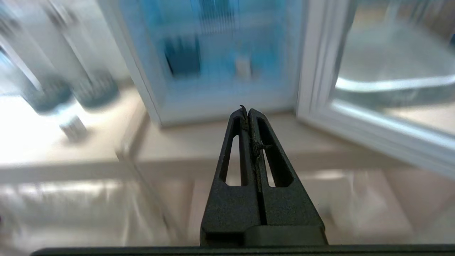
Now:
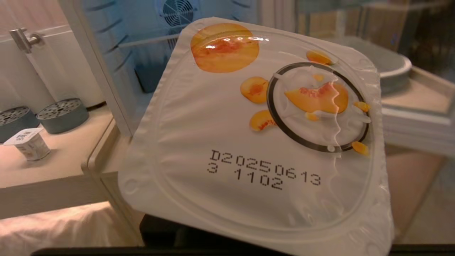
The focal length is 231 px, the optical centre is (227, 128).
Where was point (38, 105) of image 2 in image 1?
[72, 79]
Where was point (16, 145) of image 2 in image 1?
[60, 126]
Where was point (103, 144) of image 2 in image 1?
[136, 132]
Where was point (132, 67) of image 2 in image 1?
[164, 54]
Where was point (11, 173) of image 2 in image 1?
[56, 151]
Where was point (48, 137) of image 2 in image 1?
[84, 117]
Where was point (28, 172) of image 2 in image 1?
[70, 152]
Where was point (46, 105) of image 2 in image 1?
[79, 80]
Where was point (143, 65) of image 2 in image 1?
[175, 51]
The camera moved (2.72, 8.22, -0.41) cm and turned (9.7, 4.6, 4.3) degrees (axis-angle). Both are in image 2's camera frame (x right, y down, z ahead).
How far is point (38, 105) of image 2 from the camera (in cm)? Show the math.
Match in image 1: (72, 79)
Lens distortion: small
With the camera's turn undone = (72, 79) rotated by (-9.7, -4.6, -4.3) degrees = (45, 130)
Shift in y = 130 - 105 = 25 px
Pixels from centre = 130 - 128 = 2 px
Depth = (focal length * move down - pixels from centre * move ahead) / shift = (231 * 8.22 - 2 * (-0.41)) / 25 = (1898.82 - (-0.82)) / 25 = 1899.64 / 25 = 76.0 cm
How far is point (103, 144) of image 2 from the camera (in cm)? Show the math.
Match in image 1: (136, 132)
Lens distortion: small
With the camera's turn undone = (136, 132) rotated by (-9.7, -4.6, -4.3) degrees = (114, 180)
Shift in y = 180 - 144 = 36 px
Pixels from centre = 180 - 128 = 52 px
Depth = (focal length * move down - pixels from centre * move ahead) / shift = (231 * 8.22 - 52 * (-0.41)) / 36 = (1898.82 - (-21.32)) / 36 = 1920.14 / 36 = 53.3 cm
